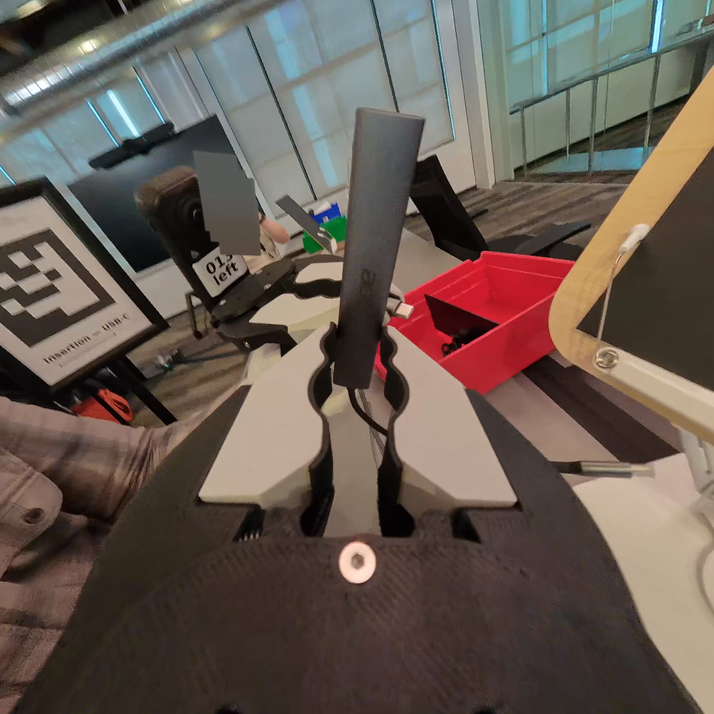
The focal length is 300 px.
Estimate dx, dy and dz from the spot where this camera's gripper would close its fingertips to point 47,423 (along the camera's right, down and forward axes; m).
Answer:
(-0.341, 0.088, 0.177)

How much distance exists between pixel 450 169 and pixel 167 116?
3.910m

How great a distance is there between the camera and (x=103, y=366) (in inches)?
23.45

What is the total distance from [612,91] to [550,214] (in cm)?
256.8

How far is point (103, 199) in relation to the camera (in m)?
3.066

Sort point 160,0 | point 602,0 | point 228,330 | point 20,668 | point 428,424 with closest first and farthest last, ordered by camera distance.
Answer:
point 428,424 < point 228,330 < point 20,668 < point 160,0 < point 602,0

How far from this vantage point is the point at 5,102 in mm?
3103

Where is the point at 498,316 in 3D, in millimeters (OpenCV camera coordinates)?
(263, -75, 556)

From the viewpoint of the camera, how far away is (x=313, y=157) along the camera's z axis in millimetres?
4402

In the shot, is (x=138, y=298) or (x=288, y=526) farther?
(x=138, y=298)

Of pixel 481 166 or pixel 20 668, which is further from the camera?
pixel 481 166

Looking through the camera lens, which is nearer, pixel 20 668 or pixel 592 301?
pixel 592 301

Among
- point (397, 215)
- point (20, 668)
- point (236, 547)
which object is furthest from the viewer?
point (20, 668)

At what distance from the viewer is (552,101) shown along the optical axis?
13.028 feet

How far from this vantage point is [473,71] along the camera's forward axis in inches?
151.75

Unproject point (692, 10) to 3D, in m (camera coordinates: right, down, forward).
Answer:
(4.196, -4.326, 3.745)

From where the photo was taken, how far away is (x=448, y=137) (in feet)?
14.620

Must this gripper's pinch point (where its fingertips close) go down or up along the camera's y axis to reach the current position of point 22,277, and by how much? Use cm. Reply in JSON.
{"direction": "up", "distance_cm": 11.9}

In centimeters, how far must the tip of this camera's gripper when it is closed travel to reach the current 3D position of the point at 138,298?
66.8

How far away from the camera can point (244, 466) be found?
6.9 centimetres

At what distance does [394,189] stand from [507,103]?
547.6cm

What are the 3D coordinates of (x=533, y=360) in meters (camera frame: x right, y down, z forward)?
(0.252, 0.006, 0.428)

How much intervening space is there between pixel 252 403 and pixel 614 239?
0.846 feet

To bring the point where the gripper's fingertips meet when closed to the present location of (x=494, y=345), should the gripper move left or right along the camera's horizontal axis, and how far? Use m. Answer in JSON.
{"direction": "right", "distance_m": 0.171}

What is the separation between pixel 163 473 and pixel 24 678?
1.182 feet

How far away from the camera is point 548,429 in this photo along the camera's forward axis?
1.131 feet

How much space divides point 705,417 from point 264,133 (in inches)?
209.89
